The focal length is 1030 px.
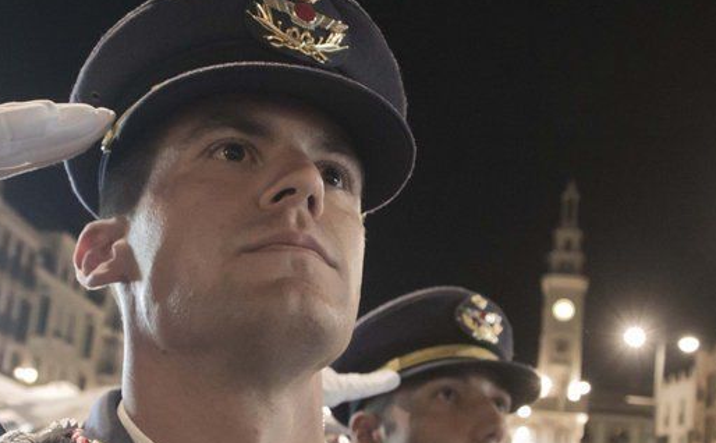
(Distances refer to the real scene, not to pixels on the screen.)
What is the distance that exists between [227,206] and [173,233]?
11 cm

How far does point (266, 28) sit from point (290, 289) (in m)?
0.54

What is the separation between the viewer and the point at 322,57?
1963 millimetres

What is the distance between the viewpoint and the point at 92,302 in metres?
59.1

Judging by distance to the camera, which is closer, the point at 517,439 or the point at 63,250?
the point at 517,439

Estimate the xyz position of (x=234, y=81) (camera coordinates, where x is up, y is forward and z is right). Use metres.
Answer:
(0.26, 1.90, -0.23)

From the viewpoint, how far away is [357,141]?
212cm

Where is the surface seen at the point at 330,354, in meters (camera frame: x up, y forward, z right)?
(-0.24, 1.82, -0.05)

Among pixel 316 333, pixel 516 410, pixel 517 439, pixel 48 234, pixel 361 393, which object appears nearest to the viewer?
pixel 316 333

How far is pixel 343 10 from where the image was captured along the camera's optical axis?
2.10m

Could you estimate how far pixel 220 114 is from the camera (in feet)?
6.26

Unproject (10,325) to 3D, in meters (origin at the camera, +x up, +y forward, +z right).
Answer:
(-4.87, 48.20, -16.34)

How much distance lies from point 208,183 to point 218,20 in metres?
0.35

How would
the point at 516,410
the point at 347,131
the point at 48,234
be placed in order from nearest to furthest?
1. the point at 347,131
2. the point at 516,410
3. the point at 48,234

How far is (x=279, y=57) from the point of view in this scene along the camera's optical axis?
195 centimetres

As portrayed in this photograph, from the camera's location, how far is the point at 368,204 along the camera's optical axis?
233 cm

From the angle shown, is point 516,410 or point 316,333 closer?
point 316,333

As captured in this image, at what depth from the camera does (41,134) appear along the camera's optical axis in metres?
1.82

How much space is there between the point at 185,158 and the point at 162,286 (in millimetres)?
241

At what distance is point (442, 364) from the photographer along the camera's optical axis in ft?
14.2

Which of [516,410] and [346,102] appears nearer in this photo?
[346,102]

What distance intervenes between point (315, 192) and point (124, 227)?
399 millimetres

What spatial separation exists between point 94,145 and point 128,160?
6.3 inches
